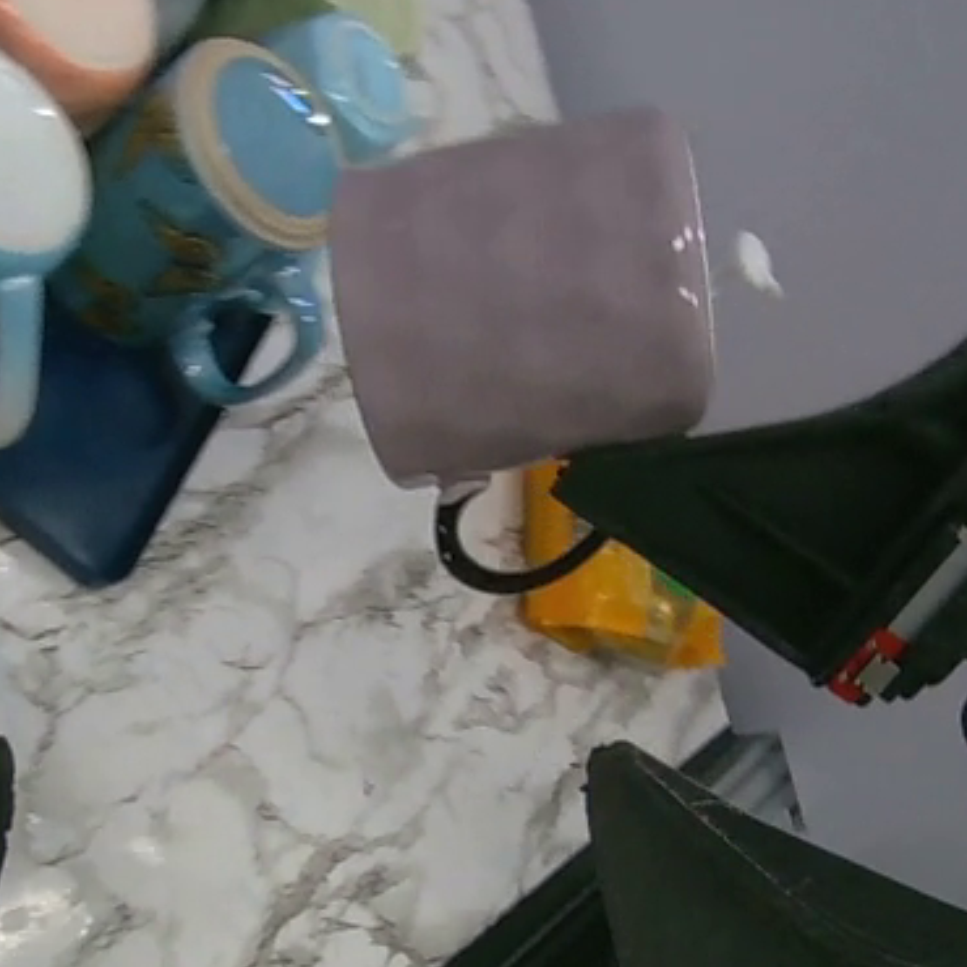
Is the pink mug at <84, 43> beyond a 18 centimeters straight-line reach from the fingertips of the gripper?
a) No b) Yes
b
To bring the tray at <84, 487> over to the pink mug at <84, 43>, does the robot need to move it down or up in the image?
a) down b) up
b
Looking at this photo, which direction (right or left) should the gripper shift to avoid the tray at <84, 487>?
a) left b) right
b
